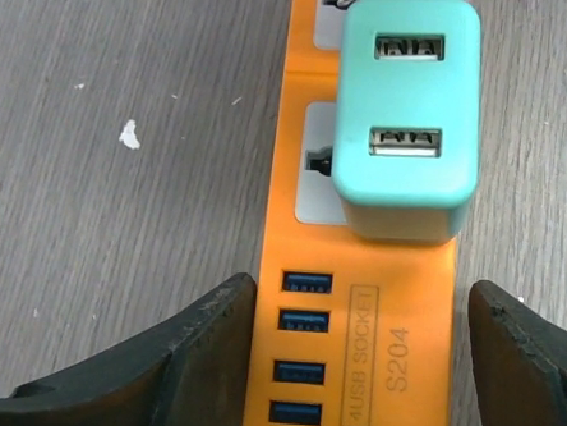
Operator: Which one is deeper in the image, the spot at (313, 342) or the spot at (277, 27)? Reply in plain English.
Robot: Farther: the spot at (277, 27)
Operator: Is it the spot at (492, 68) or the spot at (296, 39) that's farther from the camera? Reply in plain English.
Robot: My answer is the spot at (492, 68).
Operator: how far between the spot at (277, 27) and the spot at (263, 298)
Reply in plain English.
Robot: Around 10.2 centimetres, point to point.
